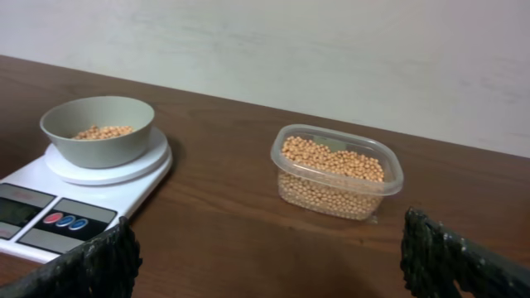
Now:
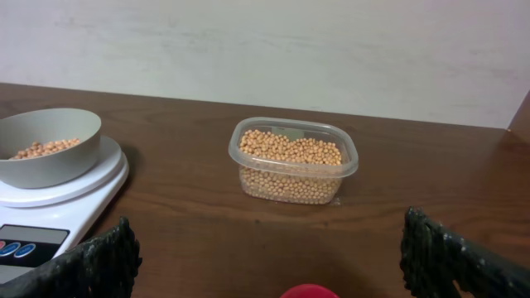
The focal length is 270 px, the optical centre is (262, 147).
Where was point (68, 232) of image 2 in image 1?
[116, 213]
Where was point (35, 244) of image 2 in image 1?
[87, 220]
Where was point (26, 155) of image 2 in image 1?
[85, 136]
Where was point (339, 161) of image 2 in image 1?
[381, 179]
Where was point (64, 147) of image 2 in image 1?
[118, 133]
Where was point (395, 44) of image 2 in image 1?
[450, 63]
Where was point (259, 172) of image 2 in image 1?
[299, 179]
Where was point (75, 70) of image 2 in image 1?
[130, 62]
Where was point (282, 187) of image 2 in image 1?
[320, 197]
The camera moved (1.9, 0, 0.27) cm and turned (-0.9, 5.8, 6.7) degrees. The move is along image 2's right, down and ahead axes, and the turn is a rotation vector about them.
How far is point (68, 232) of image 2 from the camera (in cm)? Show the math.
Match in image 1: (116, 213)
Lens distortion: small
Without the rotation = (116, 213) rotated by (0.9, -5.8, -6.7) degrees = (89, 232)
Parallax in x = 89 − 68 = 21 px
Pixels from centre = 89 − 262 = -173 px
Depth = (focal length × move right − pixels from centre × move ahead) / parallax = (270 × 1.9 − (-173) × 0.27) / 21 = (513 − (-46.71)) / 21 = 559.71 / 21 = 26.7 cm
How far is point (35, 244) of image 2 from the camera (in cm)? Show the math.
Match in image 1: (87, 220)
Lens distortion: small
Without the rotation = (87, 220) rotated by (0.9, -5.8, -6.7) degrees = (57, 244)
Parallax in x = 57 − 35 = 22 px
Pixels from centre = 57 − 262 = -205 px
Depth = (focal length × move right − pixels from centre × move ahead) / parallax = (270 × 1.9 − (-205) × 0.27) / 22 = (513 − (-55.35)) / 22 = 568.35 / 22 = 25.8 cm
